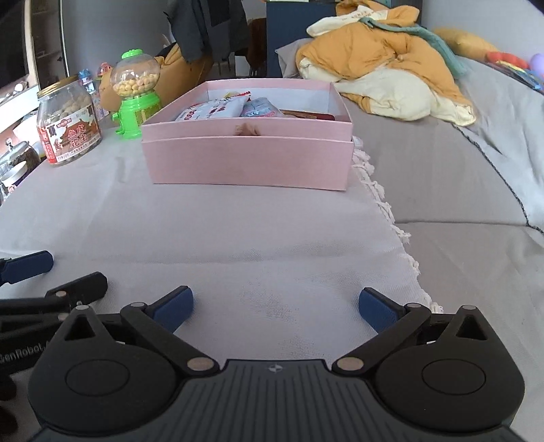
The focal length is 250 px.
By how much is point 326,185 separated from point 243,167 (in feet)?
0.26

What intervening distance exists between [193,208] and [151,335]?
16.1 cm

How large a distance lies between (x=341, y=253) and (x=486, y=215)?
1.306ft

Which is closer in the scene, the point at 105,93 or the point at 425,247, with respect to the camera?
the point at 425,247

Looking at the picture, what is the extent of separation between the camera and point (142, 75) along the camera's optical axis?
0.979 ft

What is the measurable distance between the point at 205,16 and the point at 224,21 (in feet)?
0.39

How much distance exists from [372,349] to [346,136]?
17.6cm

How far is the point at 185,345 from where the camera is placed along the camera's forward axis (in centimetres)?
6.3

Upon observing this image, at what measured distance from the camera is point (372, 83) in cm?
63.8

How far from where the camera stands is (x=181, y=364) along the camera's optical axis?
0.05 m

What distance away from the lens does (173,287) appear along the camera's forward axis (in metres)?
0.15

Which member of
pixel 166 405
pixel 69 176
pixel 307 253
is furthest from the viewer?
pixel 69 176

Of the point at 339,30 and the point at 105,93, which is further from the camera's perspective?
the point at 105,93

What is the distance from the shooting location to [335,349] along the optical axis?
127 millimetres

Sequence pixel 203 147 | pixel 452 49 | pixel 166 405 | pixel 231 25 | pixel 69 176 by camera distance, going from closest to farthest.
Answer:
1. pixel 166 405
2. pixel 203 147
3. pixel 69 176
4. pixel 452 49
5. pixel 231 25

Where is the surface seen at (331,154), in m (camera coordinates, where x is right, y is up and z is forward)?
(0.048, 0.064, 0.206)

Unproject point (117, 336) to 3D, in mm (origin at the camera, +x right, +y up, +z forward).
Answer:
(-57, -38, 73)

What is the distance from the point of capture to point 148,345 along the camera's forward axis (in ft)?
0.20

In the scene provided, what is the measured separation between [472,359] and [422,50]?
98.2cm

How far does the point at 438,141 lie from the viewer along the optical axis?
0.52m

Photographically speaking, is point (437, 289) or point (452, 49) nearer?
point (437, 289)

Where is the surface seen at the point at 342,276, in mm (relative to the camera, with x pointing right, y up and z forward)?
(44, -31, 163)

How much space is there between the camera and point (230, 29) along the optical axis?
1.06 metres
